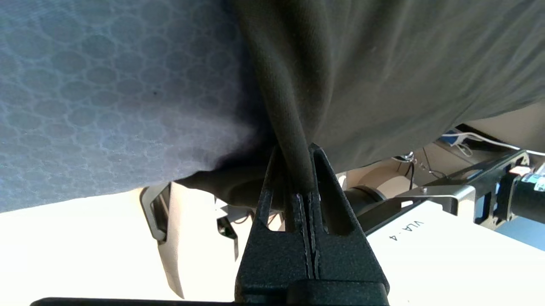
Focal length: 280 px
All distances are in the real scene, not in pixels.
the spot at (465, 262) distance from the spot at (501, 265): 32 mm
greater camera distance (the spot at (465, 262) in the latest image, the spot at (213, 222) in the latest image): the spot at (213, 222) in the latest image
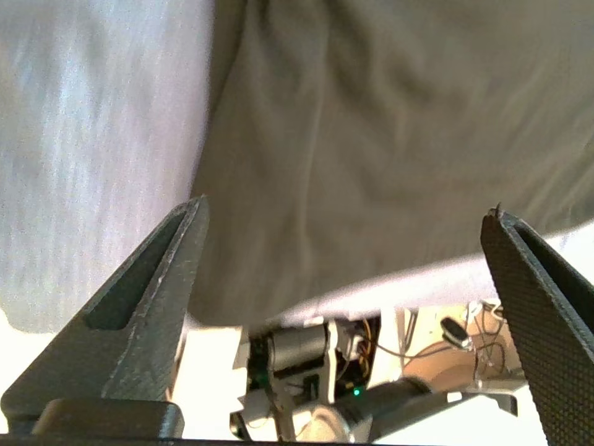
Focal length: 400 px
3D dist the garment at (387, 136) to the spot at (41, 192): 177 mm
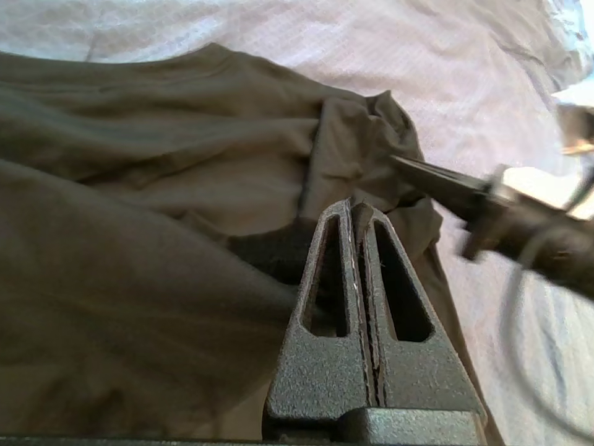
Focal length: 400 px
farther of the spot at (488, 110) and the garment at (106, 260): the spot at (488, 110)
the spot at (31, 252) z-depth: 201 mm
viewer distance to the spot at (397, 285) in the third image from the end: 295 mm
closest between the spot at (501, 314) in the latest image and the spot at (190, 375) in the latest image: the spot at (190, 375) in the latest image
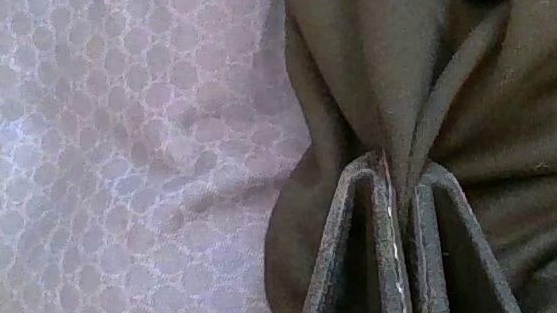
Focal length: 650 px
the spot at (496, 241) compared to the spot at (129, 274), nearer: the spot at (496, 241)
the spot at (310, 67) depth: 138 mm
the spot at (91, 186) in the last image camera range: 160 mm
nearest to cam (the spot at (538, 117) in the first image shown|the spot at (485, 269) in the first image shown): the spot at (485, 269) in the first image shown
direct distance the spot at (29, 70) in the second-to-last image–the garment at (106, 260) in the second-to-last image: 120 mm
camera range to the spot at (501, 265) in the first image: 291 mm
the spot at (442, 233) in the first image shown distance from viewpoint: 346 mm
